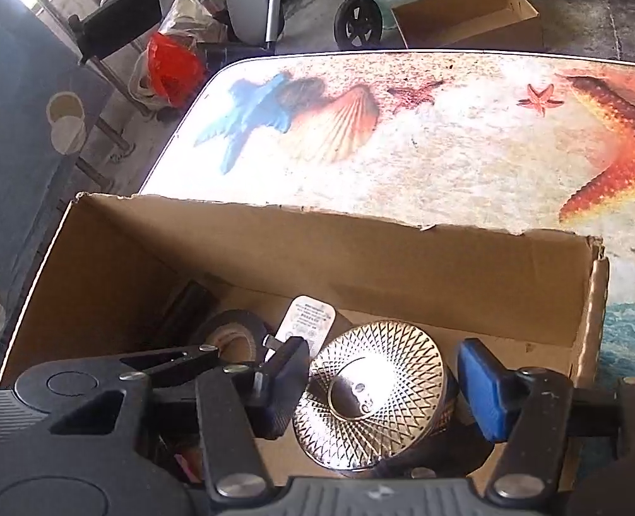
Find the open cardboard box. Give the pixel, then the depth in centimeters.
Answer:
[349,246], 20.3 centimeters

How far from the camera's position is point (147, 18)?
966 millimetres

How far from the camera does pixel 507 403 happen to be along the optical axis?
0.091 metres

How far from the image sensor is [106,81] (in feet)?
4.546

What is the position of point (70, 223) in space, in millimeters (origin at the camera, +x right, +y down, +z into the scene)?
(-172, -22, 295)

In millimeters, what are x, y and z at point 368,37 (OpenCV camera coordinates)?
(119, -567, 1120)

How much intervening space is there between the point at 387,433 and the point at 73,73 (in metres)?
1.532

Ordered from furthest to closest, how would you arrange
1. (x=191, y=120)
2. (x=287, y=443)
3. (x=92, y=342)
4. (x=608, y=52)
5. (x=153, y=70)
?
(x=153, y=70), (x=608, y=52), (x=191, y=120), (x=92, y=342), (x=287, y=443)

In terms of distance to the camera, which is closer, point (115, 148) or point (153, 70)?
point (153, 70)

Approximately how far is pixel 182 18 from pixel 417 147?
126.1cm

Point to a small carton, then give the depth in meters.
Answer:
[462,13], 1.023 meters

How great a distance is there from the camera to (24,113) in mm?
1159

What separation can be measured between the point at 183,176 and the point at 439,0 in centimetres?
89.4

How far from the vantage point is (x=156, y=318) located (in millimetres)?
365

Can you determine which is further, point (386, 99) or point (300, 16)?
point (300, 16)

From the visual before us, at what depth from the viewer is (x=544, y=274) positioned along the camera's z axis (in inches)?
6.26

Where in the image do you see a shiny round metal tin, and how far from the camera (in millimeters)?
[371,404], 133 millimeters

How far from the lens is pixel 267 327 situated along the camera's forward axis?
300mm

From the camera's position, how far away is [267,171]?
39.4cm

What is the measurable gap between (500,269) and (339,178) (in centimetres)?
20.3
